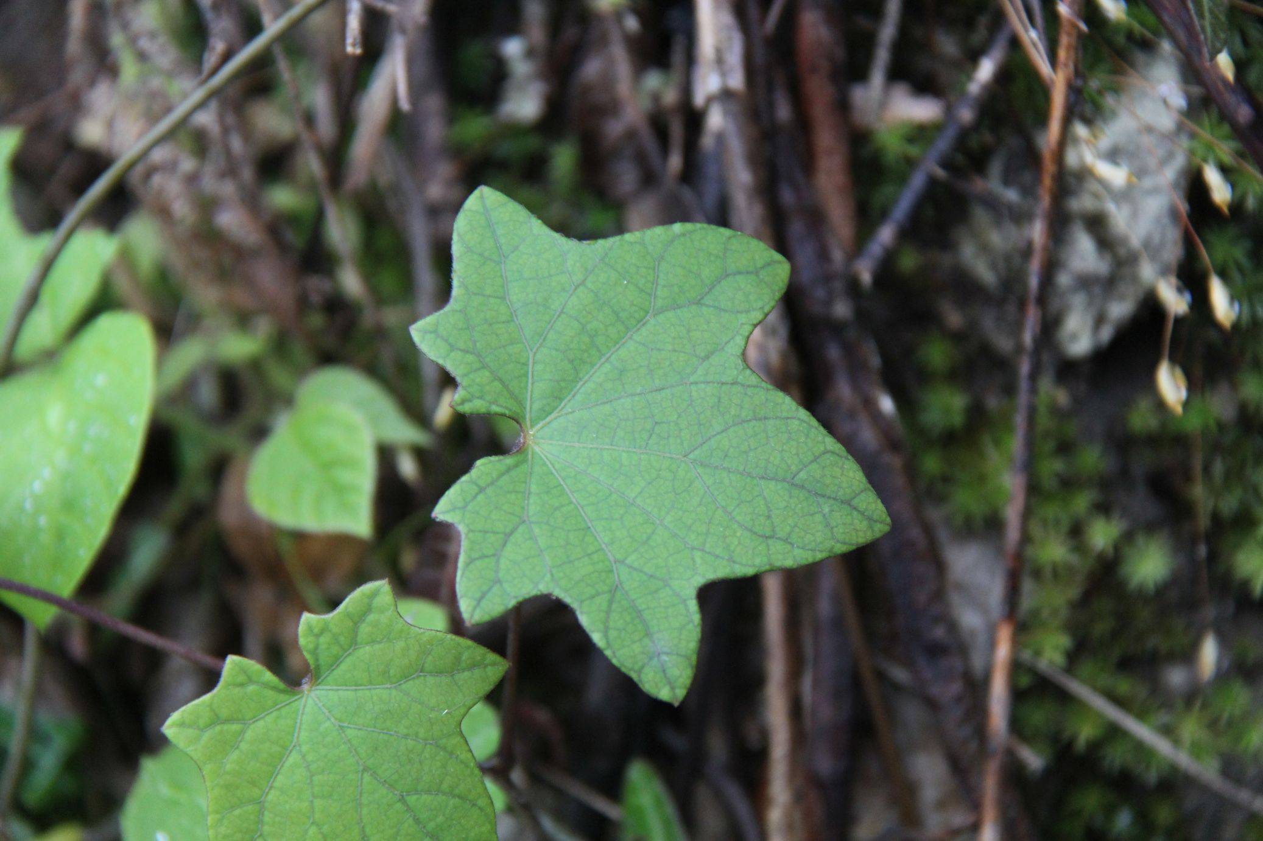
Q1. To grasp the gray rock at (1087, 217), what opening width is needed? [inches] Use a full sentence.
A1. The width across the gray rock at (1087, 217) works out to 1.5 inches.

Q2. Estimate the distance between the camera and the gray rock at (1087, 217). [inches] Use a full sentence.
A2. The photo places the gray rock at (1087, 217) at a depth of 7.1 inches.

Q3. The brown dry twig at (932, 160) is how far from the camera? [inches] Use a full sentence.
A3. The distance from the camera to the brown dry twig at (932, 160) is 7.1 inches.

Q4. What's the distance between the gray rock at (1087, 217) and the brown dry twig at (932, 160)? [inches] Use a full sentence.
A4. The distance of the gray rock at (1087, 217) from the brown dry twig at (932, 160) is about 1.2 inches.

